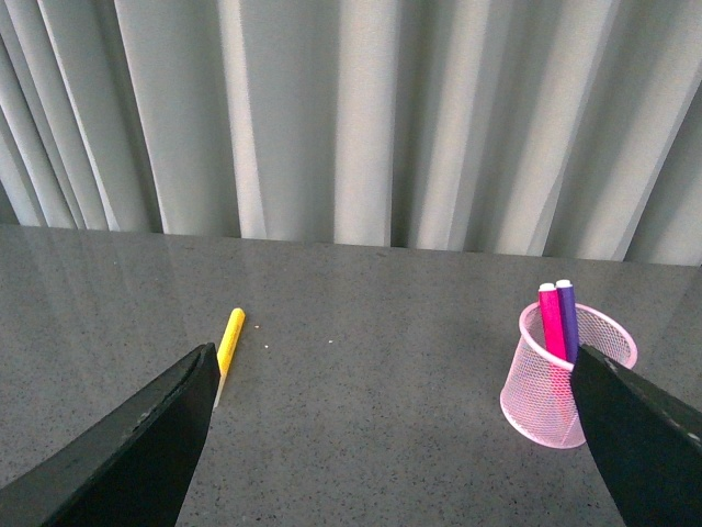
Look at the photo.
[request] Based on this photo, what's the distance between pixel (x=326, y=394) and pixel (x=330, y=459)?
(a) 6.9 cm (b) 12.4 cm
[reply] (a)
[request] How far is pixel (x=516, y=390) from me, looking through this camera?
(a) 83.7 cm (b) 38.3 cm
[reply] (b)
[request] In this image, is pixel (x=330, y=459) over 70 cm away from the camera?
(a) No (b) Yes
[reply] (a)
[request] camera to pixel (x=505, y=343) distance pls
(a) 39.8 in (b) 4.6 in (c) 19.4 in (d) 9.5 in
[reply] (c)
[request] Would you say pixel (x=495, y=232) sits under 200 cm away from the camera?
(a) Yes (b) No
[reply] (a)
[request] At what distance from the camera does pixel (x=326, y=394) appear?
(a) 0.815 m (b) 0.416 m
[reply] (b)
